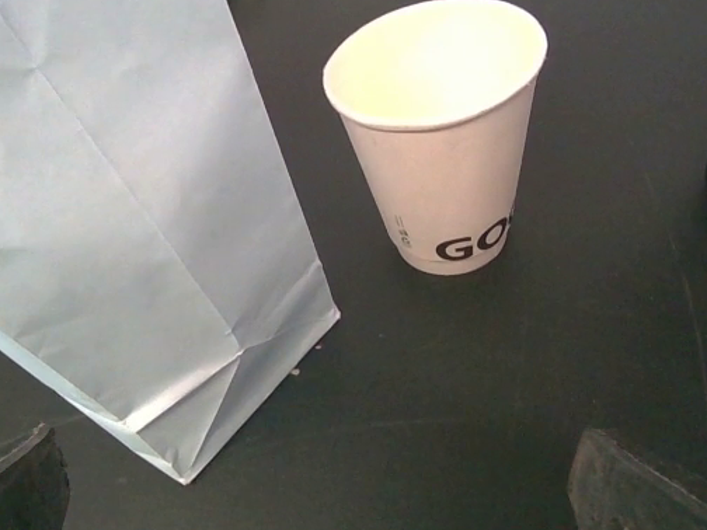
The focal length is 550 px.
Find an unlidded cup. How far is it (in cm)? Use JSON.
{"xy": [431, 84], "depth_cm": 26.1}
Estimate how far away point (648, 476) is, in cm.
7.5
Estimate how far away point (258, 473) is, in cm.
25.1
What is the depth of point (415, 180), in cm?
22.8
